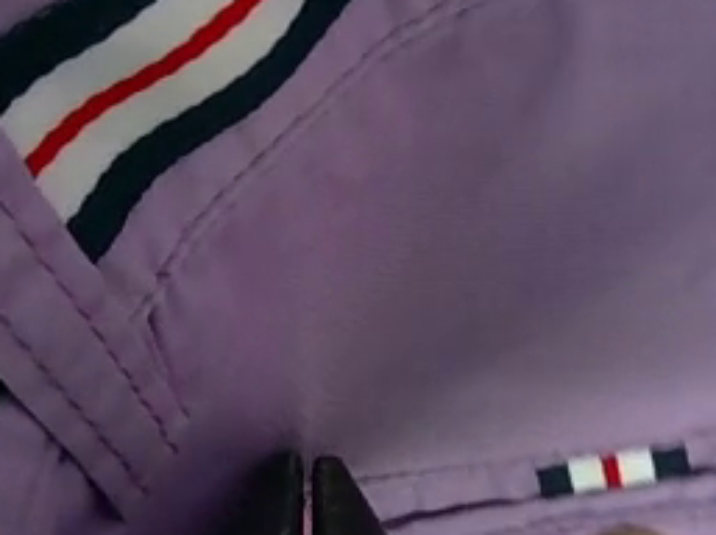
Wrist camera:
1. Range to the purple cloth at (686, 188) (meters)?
From where the picture was taken, the purple cloth at (686, 188) is about 0.137 m away.
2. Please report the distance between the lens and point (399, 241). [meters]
From where the picture was taken, point (399, 241) is about 0.139 m away.
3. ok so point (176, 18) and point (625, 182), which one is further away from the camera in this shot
Comparing point (176, 18) with point (625, 182), the object at greater depth is point (625, 182).
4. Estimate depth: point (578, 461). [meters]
Point (578, 461) lies at roughly 0.151 m from the camera.
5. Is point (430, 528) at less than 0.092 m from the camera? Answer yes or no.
No.
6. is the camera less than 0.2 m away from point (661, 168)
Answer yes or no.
Yes.
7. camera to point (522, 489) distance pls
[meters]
Relative to the camera, point (522, 489) sits at a depth of 0.152 m.
